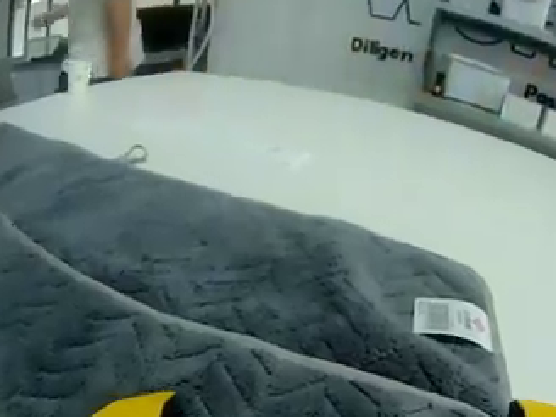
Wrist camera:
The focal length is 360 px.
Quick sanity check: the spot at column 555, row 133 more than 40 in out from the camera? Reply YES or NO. YES
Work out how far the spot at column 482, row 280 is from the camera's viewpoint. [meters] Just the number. 0.221
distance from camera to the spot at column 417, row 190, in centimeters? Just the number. 36.7
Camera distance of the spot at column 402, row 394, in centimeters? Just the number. 12.9
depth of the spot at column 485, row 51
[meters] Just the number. 1.997
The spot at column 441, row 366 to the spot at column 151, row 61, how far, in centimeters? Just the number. 288.2
